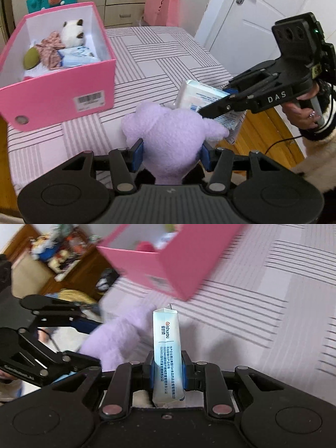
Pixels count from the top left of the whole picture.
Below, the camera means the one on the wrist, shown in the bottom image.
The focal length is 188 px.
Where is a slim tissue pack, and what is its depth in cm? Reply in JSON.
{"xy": [167, 353], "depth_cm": 13.1}
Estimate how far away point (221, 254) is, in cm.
32.4
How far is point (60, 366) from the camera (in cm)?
14.6
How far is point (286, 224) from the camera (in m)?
0.29
